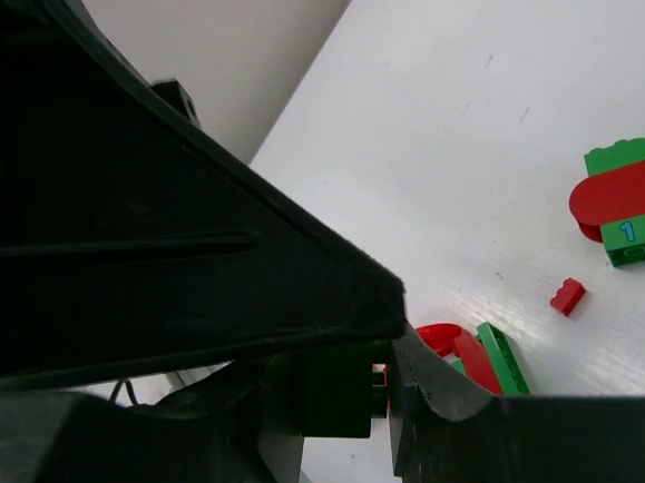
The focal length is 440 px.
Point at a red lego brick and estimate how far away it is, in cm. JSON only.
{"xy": [568, 295], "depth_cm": 29.8}
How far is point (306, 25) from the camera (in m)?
0.672
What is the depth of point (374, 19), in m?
0.585
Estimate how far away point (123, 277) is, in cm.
8.4
